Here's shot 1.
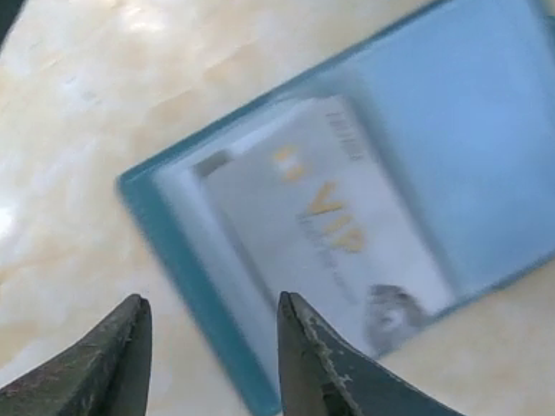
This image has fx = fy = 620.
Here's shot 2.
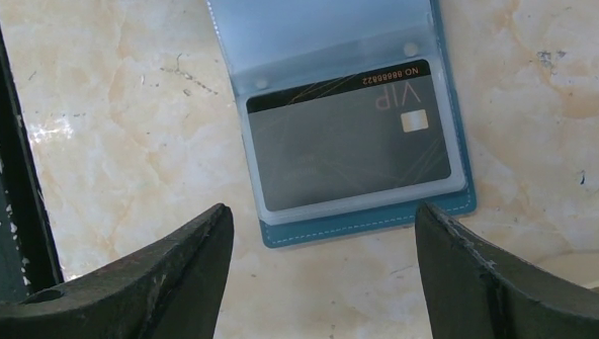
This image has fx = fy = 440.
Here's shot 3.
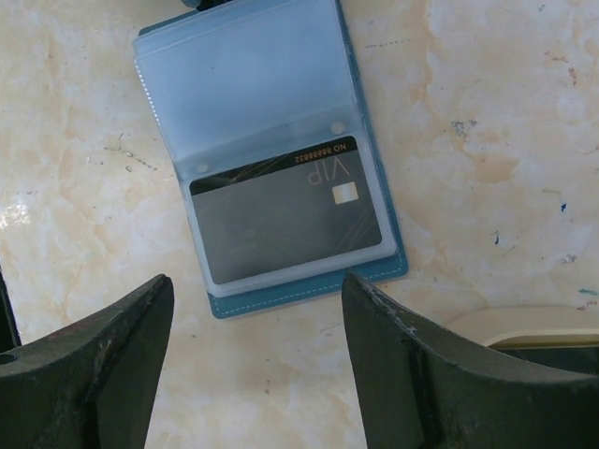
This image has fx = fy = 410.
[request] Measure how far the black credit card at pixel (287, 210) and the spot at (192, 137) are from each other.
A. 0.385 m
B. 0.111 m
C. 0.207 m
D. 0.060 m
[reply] D
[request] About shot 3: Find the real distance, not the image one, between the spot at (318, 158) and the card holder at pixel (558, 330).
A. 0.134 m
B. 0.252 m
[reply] A
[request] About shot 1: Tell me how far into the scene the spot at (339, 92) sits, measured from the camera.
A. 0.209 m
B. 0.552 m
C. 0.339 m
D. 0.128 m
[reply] A
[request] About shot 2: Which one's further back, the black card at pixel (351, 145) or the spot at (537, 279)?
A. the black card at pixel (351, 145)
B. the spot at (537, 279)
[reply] A
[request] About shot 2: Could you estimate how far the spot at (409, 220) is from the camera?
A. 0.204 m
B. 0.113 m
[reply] A
